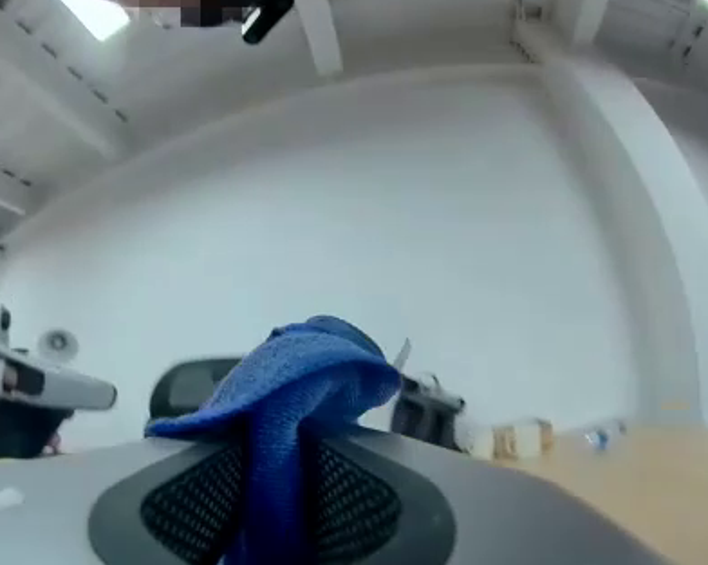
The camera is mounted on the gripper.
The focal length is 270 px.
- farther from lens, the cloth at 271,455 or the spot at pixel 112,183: The spot at pixel 112,183
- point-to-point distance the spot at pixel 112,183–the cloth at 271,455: 2.42 metres
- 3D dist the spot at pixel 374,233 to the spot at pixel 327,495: 1.12 metres
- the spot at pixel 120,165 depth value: 1.55 metres
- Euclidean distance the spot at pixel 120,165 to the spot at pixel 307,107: 1.55 metres
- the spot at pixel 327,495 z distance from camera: 0.08 metres
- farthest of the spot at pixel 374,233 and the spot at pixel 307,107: The spot at pixel 307,107
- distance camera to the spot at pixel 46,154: 1.19 metres
